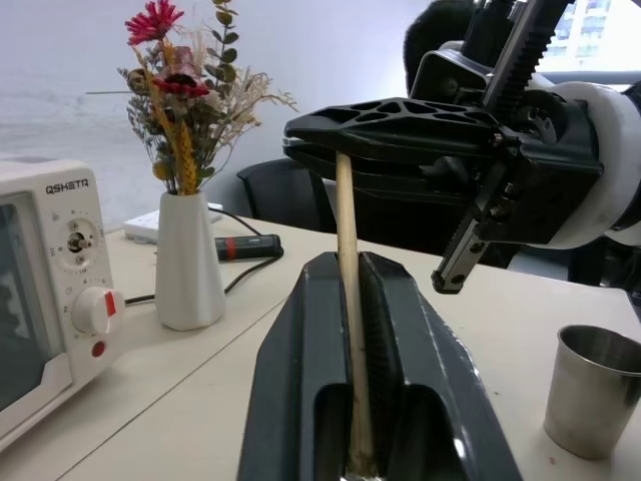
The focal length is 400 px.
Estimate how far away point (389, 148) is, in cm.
11.8
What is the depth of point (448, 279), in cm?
16.6
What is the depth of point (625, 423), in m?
0.275
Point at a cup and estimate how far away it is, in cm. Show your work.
Location: (590, 387)
Opposite edges: (584, 458), (605, 329)
Apparent size = √((605 − 584)² + (458 − 329)²) = 131 px
Real size ≈ 9.5 cm
Depth = focal length × real size ÷ apparent size = 400 × 9.5 ÷ 131 = 29.0 cm
